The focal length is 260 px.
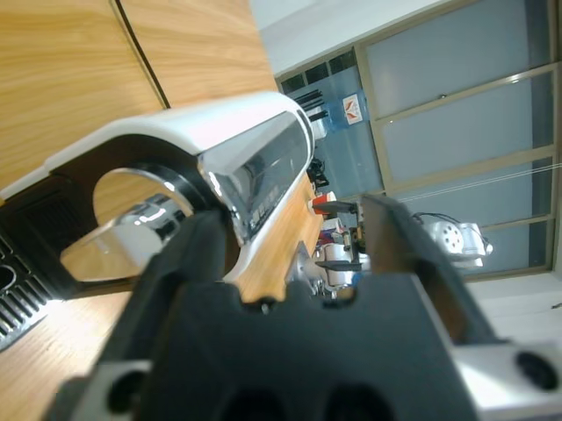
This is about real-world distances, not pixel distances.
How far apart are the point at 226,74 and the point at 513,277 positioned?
10.221 feet

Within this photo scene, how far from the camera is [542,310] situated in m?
2.126

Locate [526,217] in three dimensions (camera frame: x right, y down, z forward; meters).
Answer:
(2.055, -0.088, 2.210)

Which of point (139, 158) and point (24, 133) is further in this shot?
point (24, 133)

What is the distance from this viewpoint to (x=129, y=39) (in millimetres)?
348

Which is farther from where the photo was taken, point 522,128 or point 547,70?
point 522,128

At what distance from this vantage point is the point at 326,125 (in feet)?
6.781

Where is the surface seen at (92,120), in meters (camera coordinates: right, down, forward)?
(-0.214, -0.117, 0.284)

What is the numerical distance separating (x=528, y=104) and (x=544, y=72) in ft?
0.721

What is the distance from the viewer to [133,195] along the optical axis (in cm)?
12.0

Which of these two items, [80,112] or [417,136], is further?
[417,136]

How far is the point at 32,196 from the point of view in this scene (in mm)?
156

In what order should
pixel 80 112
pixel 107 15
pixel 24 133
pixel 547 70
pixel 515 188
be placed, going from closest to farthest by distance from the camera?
pixel 24 133, pixel 80 112, pixel 107 15, pixel 547 70, pixel 515 188

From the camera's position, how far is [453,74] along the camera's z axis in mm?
1843

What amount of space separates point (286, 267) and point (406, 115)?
6.307 ft

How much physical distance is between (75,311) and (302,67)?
2.196 m

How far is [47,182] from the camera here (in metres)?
0.147

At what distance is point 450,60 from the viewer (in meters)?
1.803

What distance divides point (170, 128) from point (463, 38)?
2384mm

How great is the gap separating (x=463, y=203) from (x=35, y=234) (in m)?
2.725

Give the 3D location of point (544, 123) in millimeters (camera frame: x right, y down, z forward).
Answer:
(1881, -760, 1846)

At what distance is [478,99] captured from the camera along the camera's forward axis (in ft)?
6.181

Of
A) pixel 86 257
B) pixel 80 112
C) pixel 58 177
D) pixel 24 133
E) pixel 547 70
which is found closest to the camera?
pixel 86 257
